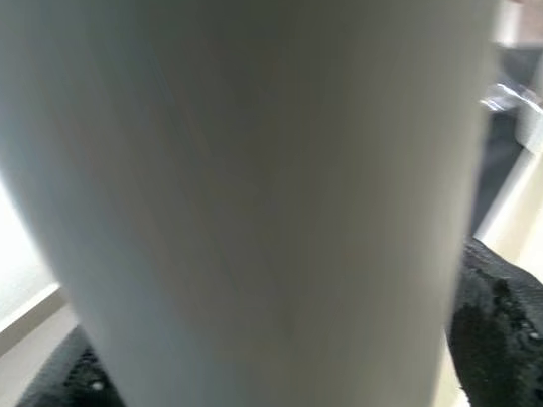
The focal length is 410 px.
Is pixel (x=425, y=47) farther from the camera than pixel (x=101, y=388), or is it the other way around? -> I think pixel (x=101, y=388).
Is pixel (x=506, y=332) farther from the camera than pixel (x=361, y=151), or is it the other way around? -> I think pixel (x=506, y=332).
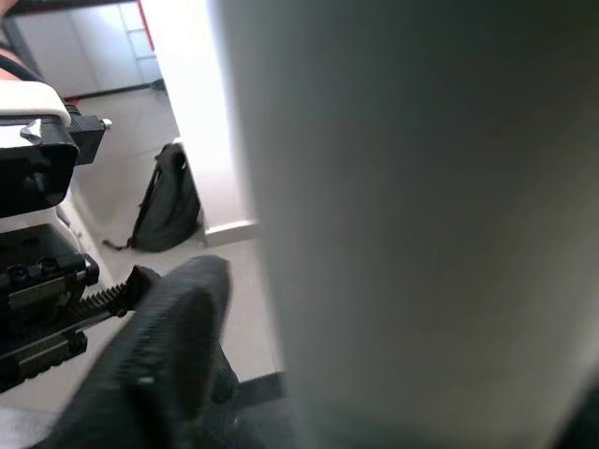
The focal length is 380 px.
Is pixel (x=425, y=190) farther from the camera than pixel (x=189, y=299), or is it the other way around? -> I think pixel (x=189, y=299).
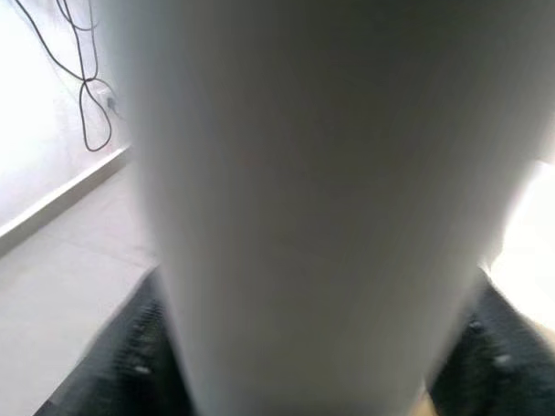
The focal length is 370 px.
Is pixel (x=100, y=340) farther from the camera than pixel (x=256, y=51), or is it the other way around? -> I think pixel (x=100, y=340).
